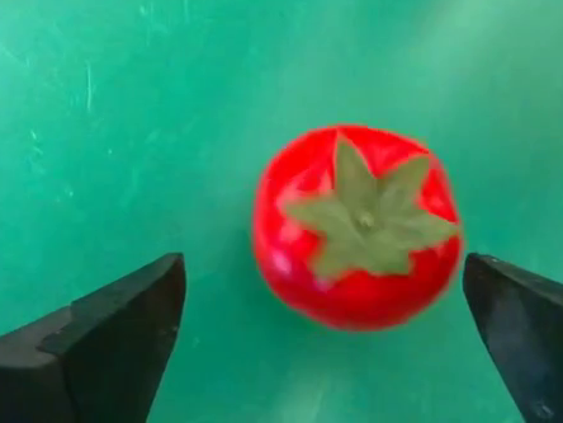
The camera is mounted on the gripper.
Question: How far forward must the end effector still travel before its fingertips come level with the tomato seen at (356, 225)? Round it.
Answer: 1 cm

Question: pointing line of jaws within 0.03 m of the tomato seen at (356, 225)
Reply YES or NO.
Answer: YES

